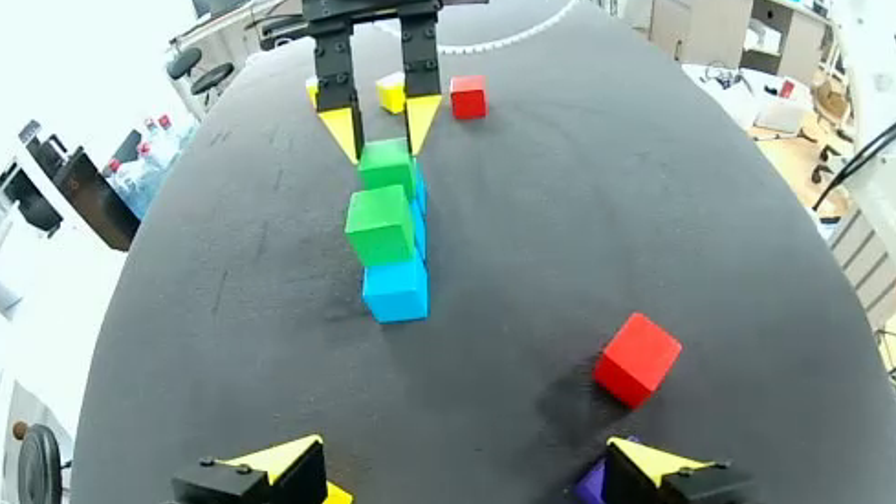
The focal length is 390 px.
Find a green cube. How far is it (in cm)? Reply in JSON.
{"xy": [378, 230], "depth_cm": 18.6}
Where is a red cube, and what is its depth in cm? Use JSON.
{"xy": [638, 358], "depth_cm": 16.3}
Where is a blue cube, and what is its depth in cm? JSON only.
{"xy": [394, 286], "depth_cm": 20.0}
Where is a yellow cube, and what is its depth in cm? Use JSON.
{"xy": [391, 88], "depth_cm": 32.7}
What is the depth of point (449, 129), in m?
0.32
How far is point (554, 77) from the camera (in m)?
0.36
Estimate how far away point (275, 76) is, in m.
0.49
